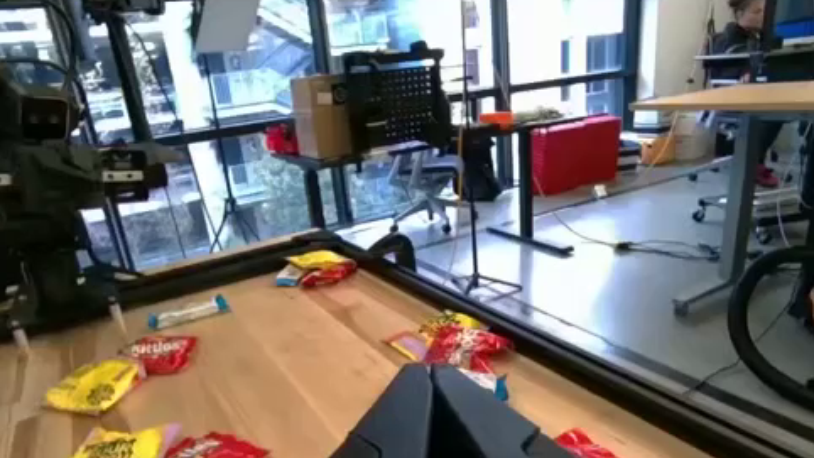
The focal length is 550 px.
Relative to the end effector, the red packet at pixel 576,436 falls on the right.
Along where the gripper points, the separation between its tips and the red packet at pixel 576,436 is 21 cm.
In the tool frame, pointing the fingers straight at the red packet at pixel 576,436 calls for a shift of 12 cm right and 16 cm down.
